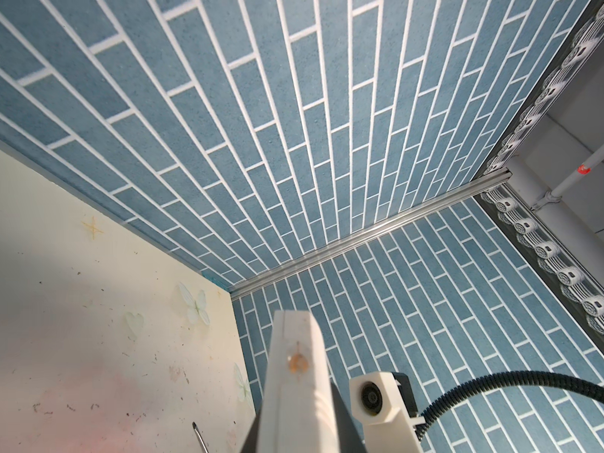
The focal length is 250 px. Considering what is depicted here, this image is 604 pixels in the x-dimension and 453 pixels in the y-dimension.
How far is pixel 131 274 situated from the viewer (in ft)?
1.275

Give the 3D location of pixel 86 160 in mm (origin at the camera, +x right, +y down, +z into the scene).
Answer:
(-296, -84, 354)

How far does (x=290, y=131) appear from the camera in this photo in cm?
43.3

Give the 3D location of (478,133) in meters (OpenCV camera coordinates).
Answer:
(0.418, -0.203, 0.622)

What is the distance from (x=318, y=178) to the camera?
54.8 cm

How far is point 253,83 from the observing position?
0.354 m

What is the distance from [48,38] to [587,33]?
80.2 centimetres

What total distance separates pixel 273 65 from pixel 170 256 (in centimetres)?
38.5

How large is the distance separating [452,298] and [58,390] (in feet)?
2.647

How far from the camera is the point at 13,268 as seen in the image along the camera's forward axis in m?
0.238

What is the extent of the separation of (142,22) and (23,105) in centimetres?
15.9

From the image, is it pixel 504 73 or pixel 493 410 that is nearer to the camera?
pixel 504 73

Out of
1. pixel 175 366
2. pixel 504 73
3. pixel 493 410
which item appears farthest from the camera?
pixel 493 410

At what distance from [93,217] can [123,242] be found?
0.053 m

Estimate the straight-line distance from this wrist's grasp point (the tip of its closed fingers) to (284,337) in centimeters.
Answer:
2.9

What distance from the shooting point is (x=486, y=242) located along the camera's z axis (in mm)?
751

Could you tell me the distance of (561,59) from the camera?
1.715 ft

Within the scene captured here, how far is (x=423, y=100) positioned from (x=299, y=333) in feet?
1.707

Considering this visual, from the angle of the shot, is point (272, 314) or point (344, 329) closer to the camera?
point (344, 329)

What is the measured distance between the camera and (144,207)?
1.475ft

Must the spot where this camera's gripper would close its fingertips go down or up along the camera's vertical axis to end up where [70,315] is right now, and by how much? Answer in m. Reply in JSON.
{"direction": "down", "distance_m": 0.033}

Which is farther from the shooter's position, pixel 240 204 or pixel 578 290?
pixel 578 290

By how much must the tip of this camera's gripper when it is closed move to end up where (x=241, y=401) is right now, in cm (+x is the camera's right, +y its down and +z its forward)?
(-14.0, 32.2, 47.1)

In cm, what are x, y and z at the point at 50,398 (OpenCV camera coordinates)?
(-23.1, 14.6, 21.8)

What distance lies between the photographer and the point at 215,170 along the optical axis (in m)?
0.441

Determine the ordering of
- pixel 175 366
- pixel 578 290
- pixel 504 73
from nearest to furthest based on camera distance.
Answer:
pixel 175 366 → pixel 504 73 → pixel 578 290

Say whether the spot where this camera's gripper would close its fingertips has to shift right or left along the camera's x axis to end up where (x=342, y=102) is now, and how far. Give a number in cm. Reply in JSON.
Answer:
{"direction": "right", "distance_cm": 6.7}
